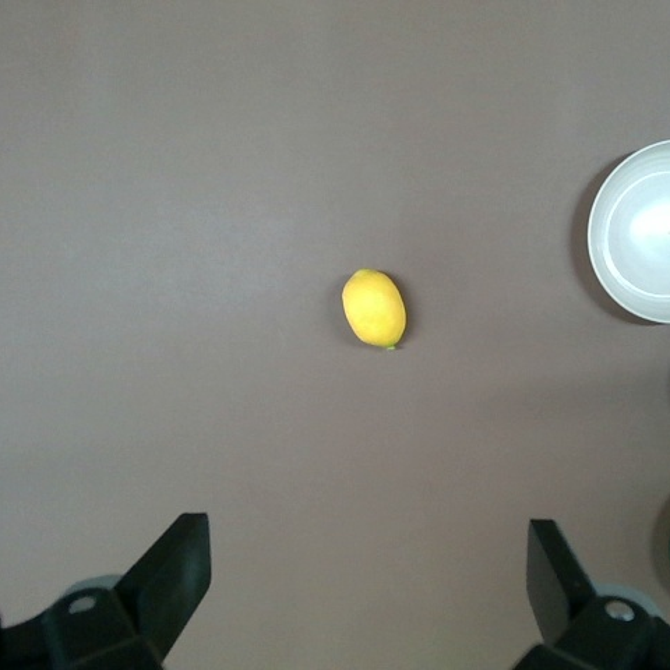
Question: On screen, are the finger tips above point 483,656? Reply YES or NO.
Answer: YES

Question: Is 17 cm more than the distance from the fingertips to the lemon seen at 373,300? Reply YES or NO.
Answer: NO

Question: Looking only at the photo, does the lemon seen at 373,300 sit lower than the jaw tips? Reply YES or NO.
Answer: NO

